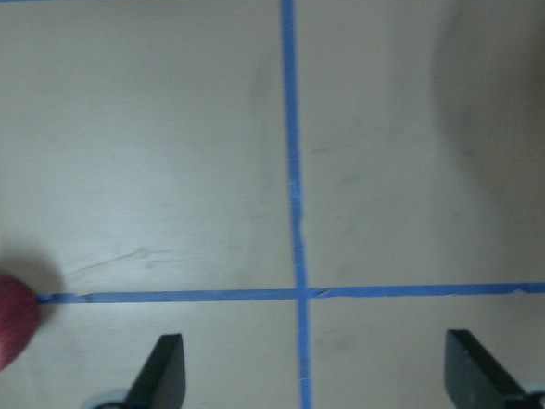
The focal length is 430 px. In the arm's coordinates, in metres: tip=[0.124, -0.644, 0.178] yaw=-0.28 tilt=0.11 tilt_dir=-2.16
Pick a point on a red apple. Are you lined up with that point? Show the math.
Red apple: pixel (11, 315)
Going straight down, the gripper lands at: (302, 213)
Error right in the image ~ -0.224 m
Error up in the image ~ -0.070 m
Image right, in the arm's axes = (cos(yaw), sin(yaw)) = (cos(-0.28), sin(-0.28)) = (0.961, -0.276)
Image up, in the arm's axes = (-sin(yaw), cos(yaw)) = (0.276, 0.961)
Move = error right * image right + error up * image up = -0.224 * (0.961, -0.276) + (-0.070) * (0.276, 0.961) = (-0.235, -0.005) m
Target = tip + move = (0.124, -0.644) + (-0.235, -0.005) = (-0.111, -0.649) m
Distance to move = sqrt((-0.235)**2 + (-0.005)**2) = 0.235 m
Lined up (within 0.02 m)? 0.235 >= 0.02, so no
